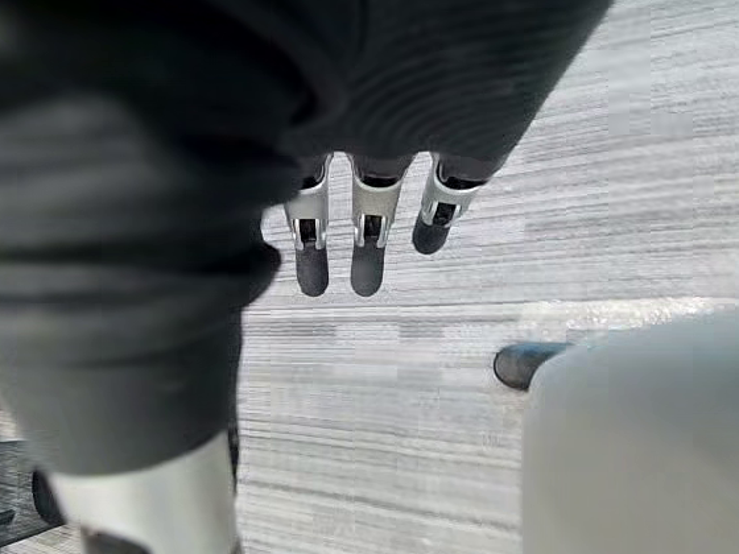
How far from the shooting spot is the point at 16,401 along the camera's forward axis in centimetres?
5.0

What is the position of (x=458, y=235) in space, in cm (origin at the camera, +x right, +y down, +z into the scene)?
(12.8, -6.0, 59.2)

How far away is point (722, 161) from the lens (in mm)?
504

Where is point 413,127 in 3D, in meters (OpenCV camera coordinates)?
(0.008, -0.028, 0.076)

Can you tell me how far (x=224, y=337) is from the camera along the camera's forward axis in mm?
60

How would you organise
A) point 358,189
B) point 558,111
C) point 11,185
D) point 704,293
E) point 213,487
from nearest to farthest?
point 11,185
point 213,487
point 358,189
point 704,293
point 558,111

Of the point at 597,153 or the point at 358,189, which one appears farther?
the point at 597,153

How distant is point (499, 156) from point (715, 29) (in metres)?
0.668

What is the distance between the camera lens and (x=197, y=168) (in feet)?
0.148

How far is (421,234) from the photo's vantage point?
164mm

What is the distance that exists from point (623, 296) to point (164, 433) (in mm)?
565

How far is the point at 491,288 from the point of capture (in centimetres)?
55.9

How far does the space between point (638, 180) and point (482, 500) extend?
453mm

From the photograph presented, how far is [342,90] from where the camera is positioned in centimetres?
6.3

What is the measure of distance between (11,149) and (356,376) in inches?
23.02

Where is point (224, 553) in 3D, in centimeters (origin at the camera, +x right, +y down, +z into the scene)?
(-2.7, 5.1, 6.9)

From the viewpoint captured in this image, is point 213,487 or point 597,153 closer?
point 213,487

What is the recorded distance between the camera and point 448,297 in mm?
576

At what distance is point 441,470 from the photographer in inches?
20.81

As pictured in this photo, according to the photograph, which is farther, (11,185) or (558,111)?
(558,111)

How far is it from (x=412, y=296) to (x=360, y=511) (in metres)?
0.319

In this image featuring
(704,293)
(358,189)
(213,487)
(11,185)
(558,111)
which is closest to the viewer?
(11,185)
